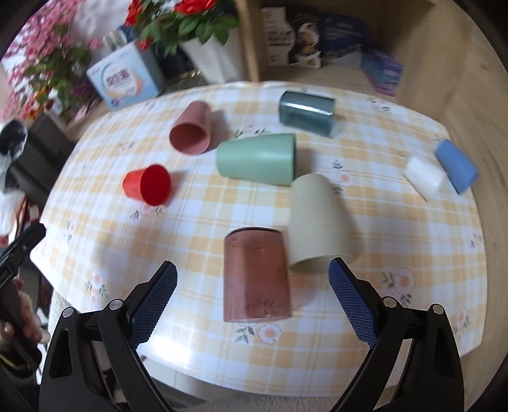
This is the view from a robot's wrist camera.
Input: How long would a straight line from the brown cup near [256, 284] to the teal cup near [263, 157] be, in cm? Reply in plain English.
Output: The segment joining the brown cup near [256, 284] and the teal cup near [263, 157] has a length of 14.9 centimetres.
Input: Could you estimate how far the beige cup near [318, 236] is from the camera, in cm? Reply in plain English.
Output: Relative to the camera, the beige cup near [318, 236] sits at a depth of 17.5 centimetres.
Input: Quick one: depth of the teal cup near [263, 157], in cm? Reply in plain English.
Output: From the viewpoint of this photo, the teal cup near [263, 157] is 23.7 centimetres away.
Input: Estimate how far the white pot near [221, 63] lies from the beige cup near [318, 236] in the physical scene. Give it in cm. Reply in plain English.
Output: distance from the beige cup near [318, 236] to the white pot near [221, 63] is roughly 45.0 centimetres
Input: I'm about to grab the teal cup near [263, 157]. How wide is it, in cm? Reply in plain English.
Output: The teal cup near [263, 157] is roughly 6.1 centimetres across.
